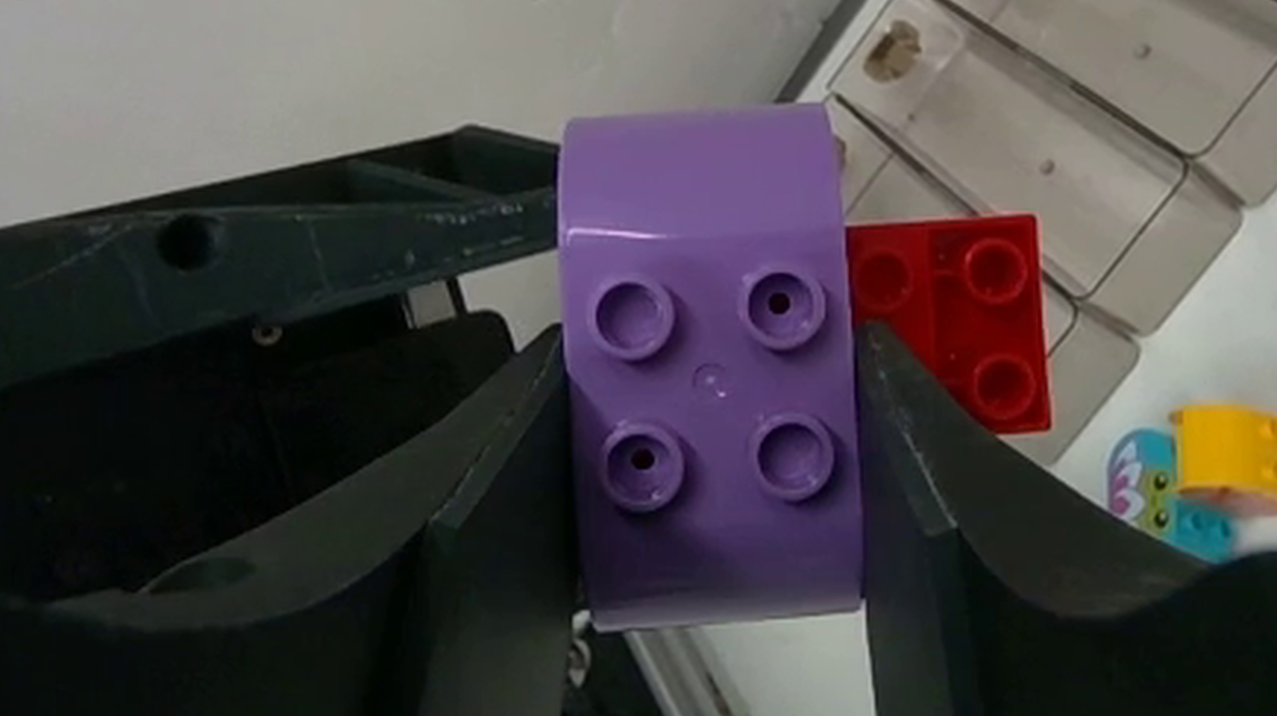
A vertical line sweeps across the photo from left to right. Which does it reach last, the red lego at pixel x=952, y=283 or the yellow lego at pixel x=1246, y=459?
Answer:
the yellow lego
Suppose you skip the purple brick at pixel x=697, y=218 except when it is farther from the camera than the yellow lego at pixel x=1246, y=459. Do you skip the purple brick at pixel x=697, y=218?
Answer:
yes
Should a rope on the red lego at pixel x=952, y=283 be pulled rightwards to centre it in the frame?
Answer:
no
To line the yellow lego at pixel x=1246, y=459 up vertically with the purple brick at pixel x=697, y=218 in the picture, must the yellow lego at pixel x=1246, y=459 slide to the left?
Answer:
yes
Switching sharp focus from the yellow lego at pixel x=1246, y=459 to the purple brick at pixel x=697, y=218, should the focus distance move nearer or farther?
Answer:
nearer
